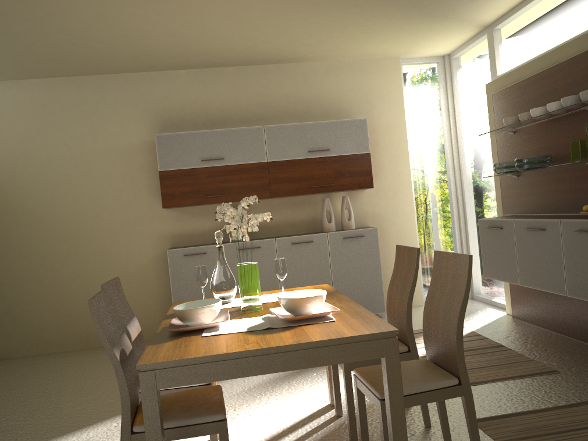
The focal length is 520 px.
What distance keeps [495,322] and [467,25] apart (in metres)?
3.01

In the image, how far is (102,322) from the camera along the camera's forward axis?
2159 mm

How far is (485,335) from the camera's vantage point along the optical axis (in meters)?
4.64

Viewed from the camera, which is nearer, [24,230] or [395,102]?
[24,230]

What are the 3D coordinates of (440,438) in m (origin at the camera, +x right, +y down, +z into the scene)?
(0.79, 1.17, 2.77)

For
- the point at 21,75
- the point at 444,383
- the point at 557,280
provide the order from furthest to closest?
the point at 21,75
the point at 557,280
the point at 444,383

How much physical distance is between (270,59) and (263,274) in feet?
7.84

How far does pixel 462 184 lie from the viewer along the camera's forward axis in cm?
628

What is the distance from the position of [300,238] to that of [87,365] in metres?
2.49

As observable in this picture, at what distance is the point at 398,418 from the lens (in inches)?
79.5

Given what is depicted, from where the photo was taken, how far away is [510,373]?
11.9 ft

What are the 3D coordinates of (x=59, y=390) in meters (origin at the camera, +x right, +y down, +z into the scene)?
(-1.96, 1.42, 4.31)

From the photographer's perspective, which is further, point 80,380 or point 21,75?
point 21,75

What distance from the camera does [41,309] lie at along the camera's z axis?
562 cm

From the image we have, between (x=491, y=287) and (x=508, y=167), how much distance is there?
6.02ft

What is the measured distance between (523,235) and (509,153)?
104 cm

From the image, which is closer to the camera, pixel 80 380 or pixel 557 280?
pixel 557 280

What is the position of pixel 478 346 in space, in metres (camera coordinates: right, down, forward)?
(1.55, 1.06, 4.34)

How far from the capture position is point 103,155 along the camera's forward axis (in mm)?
5695

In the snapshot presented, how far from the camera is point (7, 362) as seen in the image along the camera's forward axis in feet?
17.9

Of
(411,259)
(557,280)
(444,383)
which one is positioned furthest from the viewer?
(557,280)

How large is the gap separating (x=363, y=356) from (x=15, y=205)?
16.1 feet

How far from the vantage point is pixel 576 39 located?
3.96 m
